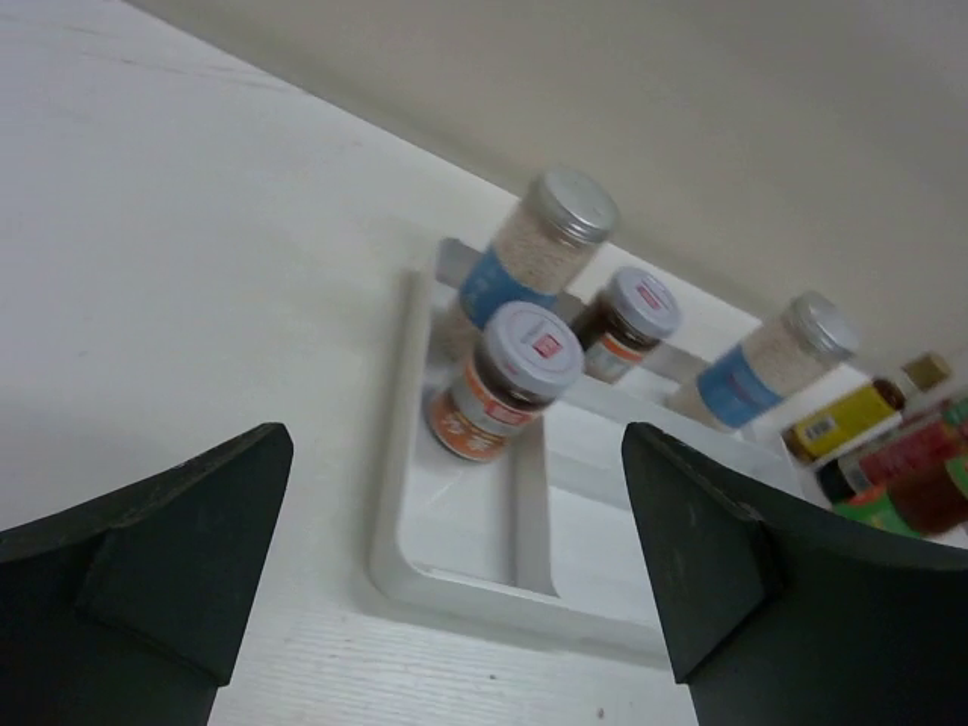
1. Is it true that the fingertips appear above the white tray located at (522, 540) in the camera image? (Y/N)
Y
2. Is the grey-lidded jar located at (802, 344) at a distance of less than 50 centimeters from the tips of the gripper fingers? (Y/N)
Y
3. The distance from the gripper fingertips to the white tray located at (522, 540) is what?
9.2 inches
